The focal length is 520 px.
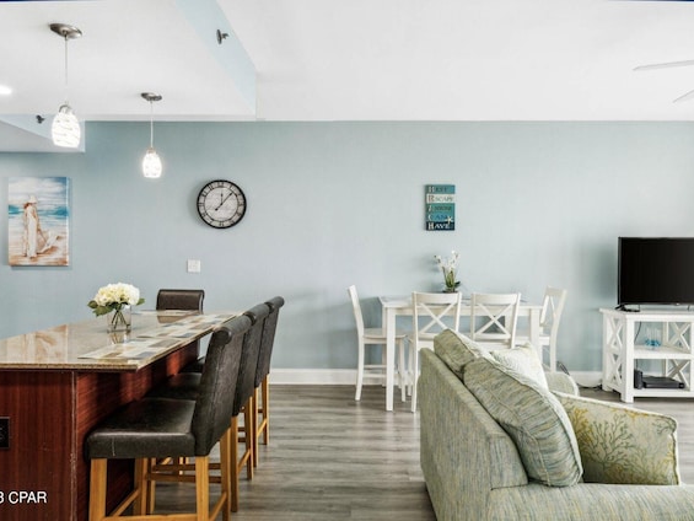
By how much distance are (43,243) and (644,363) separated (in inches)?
234

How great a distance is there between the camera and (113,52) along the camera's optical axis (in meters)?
2.70

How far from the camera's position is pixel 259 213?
515cm

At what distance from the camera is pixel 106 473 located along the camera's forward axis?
2.09m

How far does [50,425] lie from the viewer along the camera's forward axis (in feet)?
6.35

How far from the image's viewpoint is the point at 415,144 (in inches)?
201

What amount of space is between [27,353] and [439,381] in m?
1.67

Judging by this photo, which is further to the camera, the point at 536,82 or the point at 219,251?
the point at 219,251

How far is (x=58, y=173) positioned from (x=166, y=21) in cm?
350

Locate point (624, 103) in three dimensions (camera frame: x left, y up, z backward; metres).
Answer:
(-2.41, 1.36, -4.48)

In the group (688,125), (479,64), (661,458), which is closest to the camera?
(661,458)

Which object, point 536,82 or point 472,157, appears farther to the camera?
point 472,157

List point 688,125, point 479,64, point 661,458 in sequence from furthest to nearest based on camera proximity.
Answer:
point 688,125 > point 479,64 > point 661,458

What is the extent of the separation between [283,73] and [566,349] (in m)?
3.68

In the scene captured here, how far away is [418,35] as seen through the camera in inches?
124

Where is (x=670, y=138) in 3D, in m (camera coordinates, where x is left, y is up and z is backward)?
(-3.14, 1.19, -5.02)

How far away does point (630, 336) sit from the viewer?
4446 millimetres

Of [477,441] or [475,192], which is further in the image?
[475,192]

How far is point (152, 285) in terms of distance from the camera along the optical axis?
5.16 metres

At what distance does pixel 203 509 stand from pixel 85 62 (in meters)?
2.35

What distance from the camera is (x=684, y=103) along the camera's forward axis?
14.7ft

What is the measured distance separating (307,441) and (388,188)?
8.55ft

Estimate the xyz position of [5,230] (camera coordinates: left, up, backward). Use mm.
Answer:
(3357, 296, -5150)
